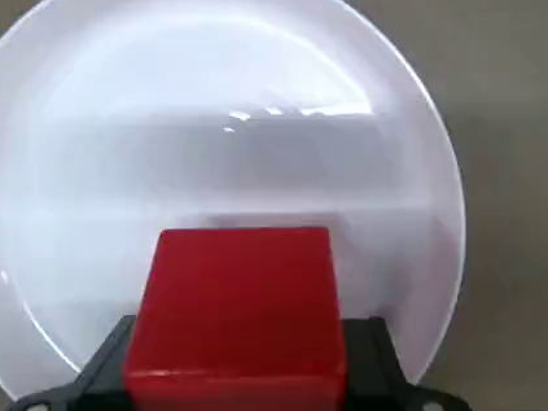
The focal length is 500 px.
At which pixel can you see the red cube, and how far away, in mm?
[240, 337], 116 mm

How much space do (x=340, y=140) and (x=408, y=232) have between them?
0.129 ft

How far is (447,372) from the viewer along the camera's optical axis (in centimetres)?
18.7

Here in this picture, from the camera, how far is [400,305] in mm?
175

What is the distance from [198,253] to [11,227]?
96 mm

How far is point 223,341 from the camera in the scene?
0.115 meters

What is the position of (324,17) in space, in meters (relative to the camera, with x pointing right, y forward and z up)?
(0.016, 0.159, 0.061)

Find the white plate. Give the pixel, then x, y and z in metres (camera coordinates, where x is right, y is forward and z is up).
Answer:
(191,99), at (-0.030, 0.179, 0.038)

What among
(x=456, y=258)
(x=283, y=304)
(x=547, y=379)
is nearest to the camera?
(x=283, y=304)

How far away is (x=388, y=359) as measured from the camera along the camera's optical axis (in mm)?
118

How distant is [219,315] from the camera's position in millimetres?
121

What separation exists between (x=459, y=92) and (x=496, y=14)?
29 mm

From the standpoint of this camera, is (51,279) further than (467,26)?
Yes

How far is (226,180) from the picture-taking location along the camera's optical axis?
0.183m

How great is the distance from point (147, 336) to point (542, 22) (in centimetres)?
16.0

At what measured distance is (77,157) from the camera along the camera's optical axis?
0.188 m

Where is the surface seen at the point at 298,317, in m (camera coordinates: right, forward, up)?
(0.006, 0.120, -0.026)

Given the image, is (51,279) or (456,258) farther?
(51,279)

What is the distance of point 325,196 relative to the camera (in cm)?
17.7
